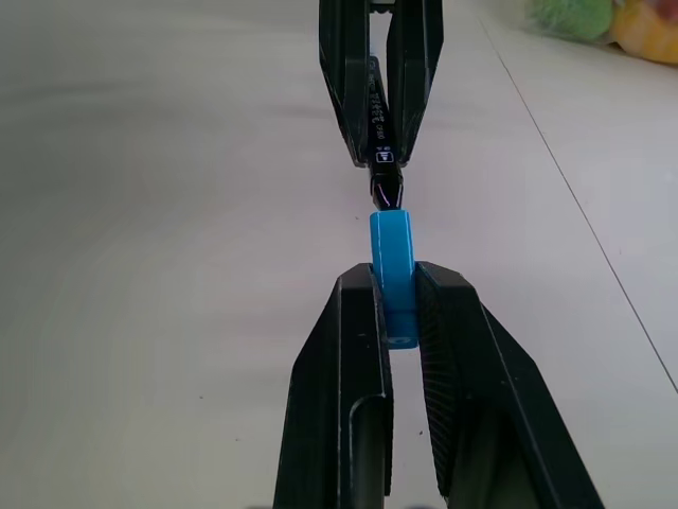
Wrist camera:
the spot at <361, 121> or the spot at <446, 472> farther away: The spot at <361, 121>.
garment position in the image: Not found.
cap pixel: <394, 270>
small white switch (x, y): Not in view.
